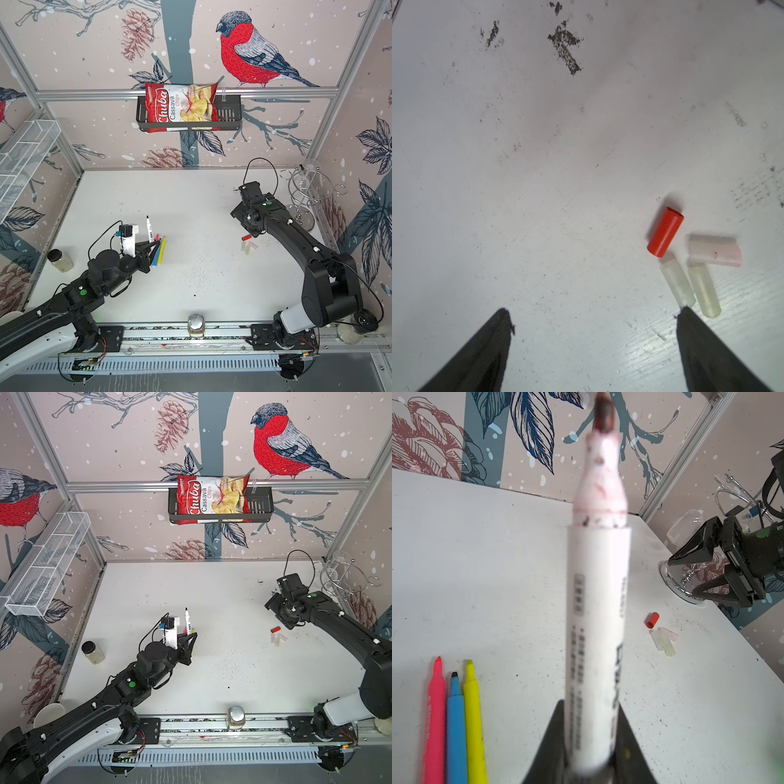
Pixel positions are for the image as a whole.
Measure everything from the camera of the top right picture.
Q: How far off is the red pen cap at (665, 236) from the hand's fingertips? A rough figure will do. Use a full sentence.
A: Distance from the claw tips to the red pen cap at (665, 236) is estimated at 11 centimetres.
